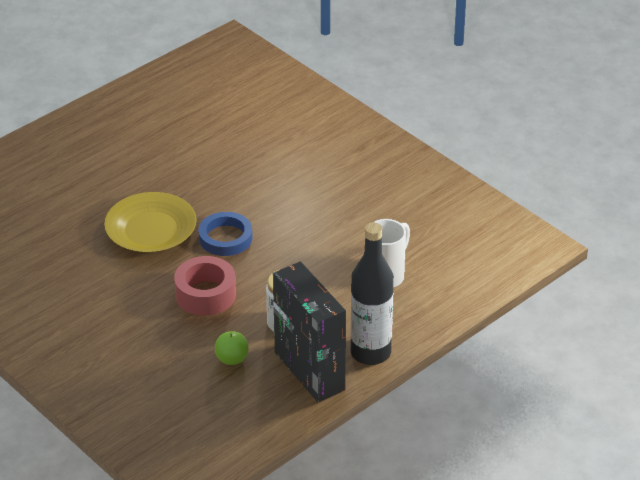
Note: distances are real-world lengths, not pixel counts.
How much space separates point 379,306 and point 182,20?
220.8 cm

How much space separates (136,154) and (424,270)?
68.8cm

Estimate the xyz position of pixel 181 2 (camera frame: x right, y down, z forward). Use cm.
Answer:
(-40.3, -69.1, 540.3)

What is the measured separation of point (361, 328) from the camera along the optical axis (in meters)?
3.358

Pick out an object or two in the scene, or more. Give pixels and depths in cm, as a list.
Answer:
- box [309, 331]: 325.5 cm

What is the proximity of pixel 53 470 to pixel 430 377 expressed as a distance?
880 millimetres

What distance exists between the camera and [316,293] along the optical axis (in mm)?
3263

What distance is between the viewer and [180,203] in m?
3.729

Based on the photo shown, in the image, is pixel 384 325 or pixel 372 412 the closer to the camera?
pixel 384 325

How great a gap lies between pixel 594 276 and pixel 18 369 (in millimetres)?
1655

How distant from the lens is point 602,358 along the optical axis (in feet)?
14.120

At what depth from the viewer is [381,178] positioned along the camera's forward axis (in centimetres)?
381.8

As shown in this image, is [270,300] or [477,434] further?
[477,434]

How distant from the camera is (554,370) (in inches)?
168.30

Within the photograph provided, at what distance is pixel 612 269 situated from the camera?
4.534 meters

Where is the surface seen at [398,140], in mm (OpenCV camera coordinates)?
(165, -210, 3912)

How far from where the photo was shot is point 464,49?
522.5cm

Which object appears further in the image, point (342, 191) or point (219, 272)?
point (342, 191)
